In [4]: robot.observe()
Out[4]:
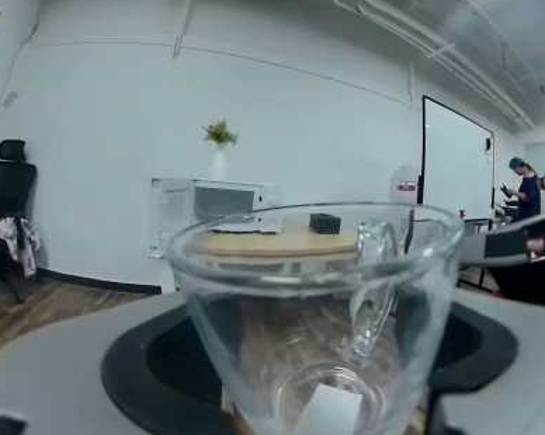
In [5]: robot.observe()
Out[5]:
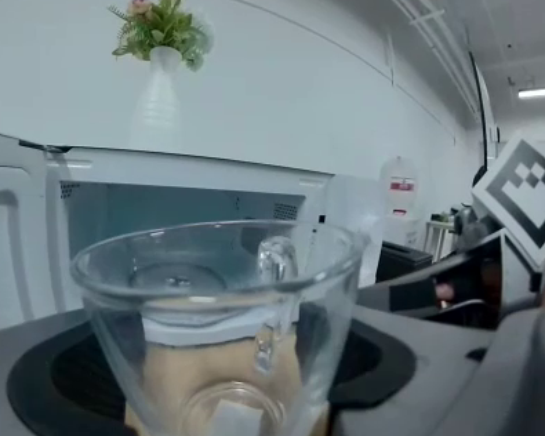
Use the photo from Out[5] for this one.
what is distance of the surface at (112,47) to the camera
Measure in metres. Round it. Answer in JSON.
{"answer_m": 0.6}
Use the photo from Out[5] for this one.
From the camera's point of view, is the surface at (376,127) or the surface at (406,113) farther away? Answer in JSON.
{"answer": "surface at (406,113)"}
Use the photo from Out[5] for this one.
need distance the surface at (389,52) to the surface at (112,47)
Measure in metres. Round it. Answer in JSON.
{"answer_m": 2.6}
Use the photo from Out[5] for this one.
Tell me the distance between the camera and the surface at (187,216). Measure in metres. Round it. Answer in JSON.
{"answer_m": 0.4}
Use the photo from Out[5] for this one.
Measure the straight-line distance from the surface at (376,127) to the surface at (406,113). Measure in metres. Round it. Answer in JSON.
{"answer_m": 0.7}
